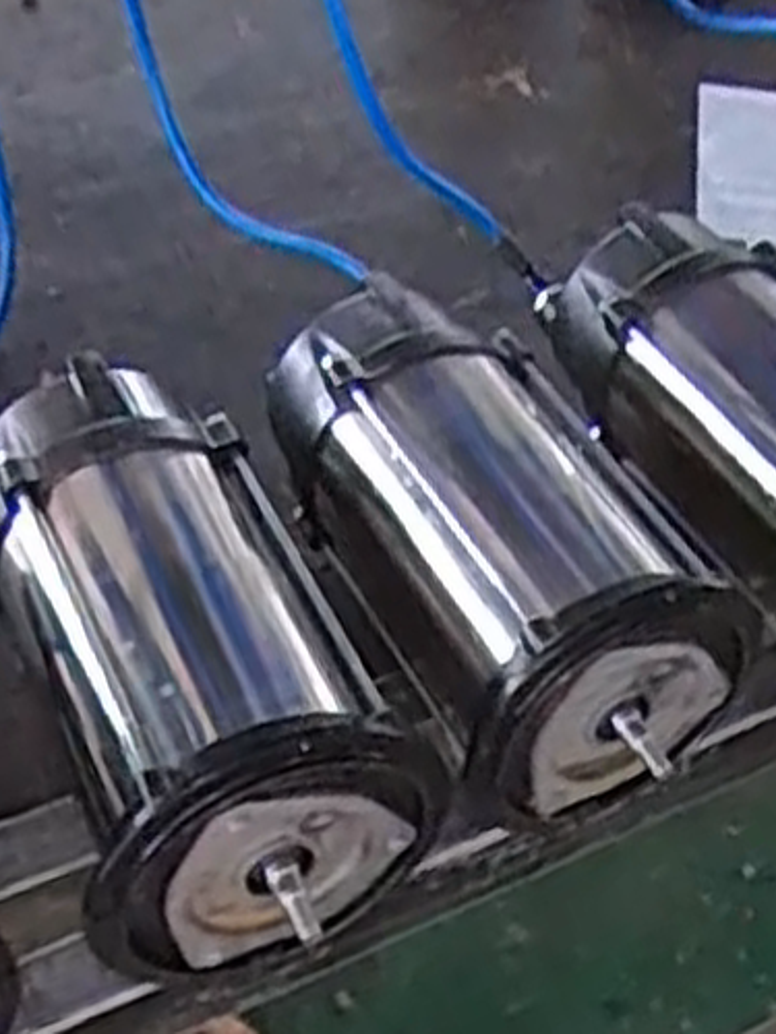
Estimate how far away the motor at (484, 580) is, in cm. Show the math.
Edge pixels: (294, 337), (674, 767)
Physical size: about 26.9 cm
Apparent size = sqrt((674 - 294)^2 + (767 - 337)^2) = 574 px
Focal length: about 1490 px
Depth = focal length * physical size / apparent size = 1490 * 26.9 / 574 = 69.8 cm
